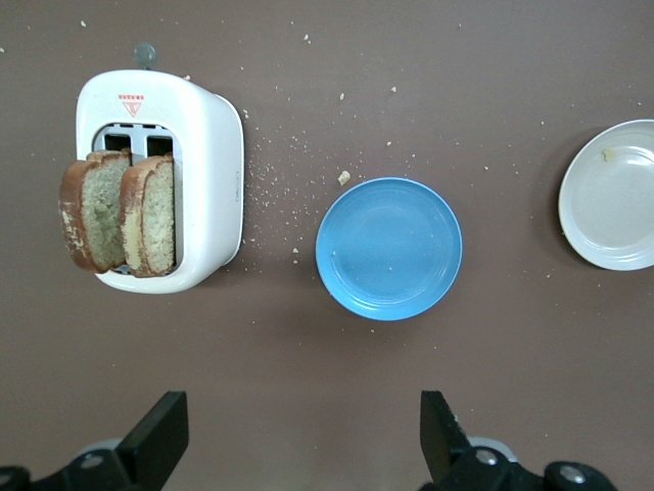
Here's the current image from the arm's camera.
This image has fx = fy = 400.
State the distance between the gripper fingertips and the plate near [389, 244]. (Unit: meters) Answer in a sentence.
Distance from the claw tips to the plate near [389, 244] is estimated at 0.404 m.
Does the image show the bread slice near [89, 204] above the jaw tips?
Yes.
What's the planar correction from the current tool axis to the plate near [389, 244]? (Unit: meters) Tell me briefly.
You'd move 0.092 m right and 0.035 m up.
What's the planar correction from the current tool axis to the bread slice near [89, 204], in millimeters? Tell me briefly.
Move 193 mm left and 86 mm up.
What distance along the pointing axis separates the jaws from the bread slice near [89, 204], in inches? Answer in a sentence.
The gripper's remaining advance to be level with the bread slice near [89, 204] is 6.9 in.
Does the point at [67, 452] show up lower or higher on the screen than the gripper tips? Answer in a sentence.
The point at [67, 452] is lower in the image.
